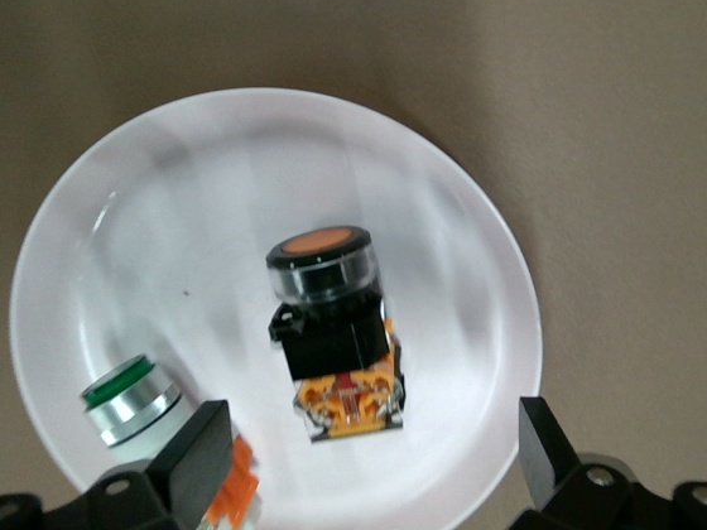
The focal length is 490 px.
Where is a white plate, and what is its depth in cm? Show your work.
Pixel: (415, 176)
Edge pixels: (11, 309), (538, 309)
Apparent size = 538 − 11 = 527 px
Real size ≈ 18.0 cm
Depth = focal length × real size ÷ apparent size = 490 × 18.0 ÷ 527 = 16.7 cm
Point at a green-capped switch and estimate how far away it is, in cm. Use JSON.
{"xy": [128, 399], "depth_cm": 16.3}
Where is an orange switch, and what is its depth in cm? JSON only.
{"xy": [332, 321], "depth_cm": 15.4}
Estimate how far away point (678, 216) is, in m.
0.177
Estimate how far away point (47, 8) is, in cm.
16.3
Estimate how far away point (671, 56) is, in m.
0.165
